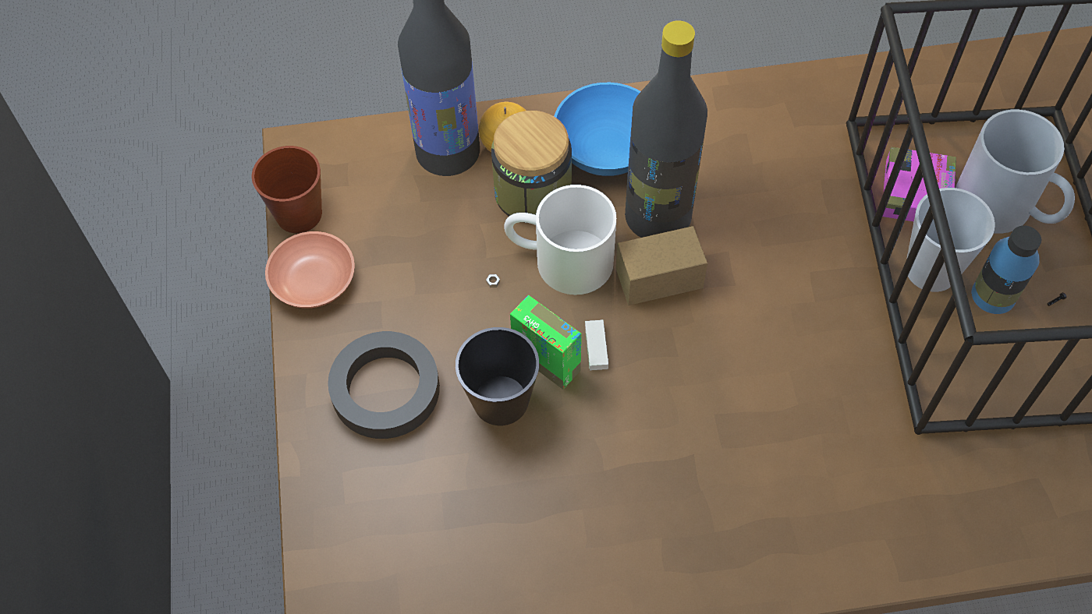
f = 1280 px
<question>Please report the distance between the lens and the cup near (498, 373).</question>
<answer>135 cm</answer>
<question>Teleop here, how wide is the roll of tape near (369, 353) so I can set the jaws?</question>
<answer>11 cm</answer>
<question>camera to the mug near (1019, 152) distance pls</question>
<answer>143 cm</answer>
